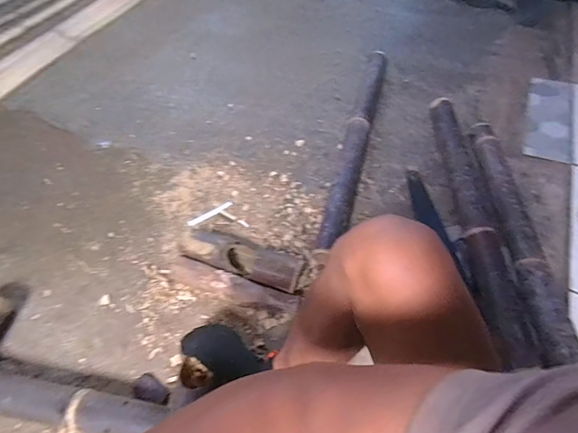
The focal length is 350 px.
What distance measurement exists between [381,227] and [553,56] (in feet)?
4.057

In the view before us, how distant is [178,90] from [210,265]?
62.7 cm

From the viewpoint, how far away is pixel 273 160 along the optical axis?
38.95 inches

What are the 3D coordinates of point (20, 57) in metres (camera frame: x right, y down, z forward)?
(-0.870, -0.516, 1.142)

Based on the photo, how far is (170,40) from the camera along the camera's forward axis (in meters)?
1.217

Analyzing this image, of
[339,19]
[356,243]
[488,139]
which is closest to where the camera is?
[356,243]

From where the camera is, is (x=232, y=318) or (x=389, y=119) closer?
(x=232, y=318)

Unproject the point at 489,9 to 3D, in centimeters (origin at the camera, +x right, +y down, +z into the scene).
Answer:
(73.9, -76.3, 129.7)

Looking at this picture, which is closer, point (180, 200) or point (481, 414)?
point (481, 414)

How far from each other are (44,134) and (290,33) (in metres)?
0.871

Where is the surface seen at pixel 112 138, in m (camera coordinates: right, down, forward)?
(-0.500, -0.220, 0.999)

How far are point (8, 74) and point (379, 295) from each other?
1322mm

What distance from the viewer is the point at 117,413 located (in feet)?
1.974

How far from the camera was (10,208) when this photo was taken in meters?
0.865

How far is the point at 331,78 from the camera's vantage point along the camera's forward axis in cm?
112.9

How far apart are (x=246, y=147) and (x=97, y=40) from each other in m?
0.700

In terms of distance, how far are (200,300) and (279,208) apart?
11.73 inches

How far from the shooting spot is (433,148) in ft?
3.361

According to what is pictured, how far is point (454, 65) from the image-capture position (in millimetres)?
1210

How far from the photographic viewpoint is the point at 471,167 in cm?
90.1

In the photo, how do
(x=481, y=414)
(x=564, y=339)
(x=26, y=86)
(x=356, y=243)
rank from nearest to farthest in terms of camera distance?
1. (x=481, y=414)
2. (x=356, y=243)
3. (x=564, y=339)
4. (x=26, y=86)

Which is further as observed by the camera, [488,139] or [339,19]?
[339,19]

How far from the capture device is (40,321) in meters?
0.732
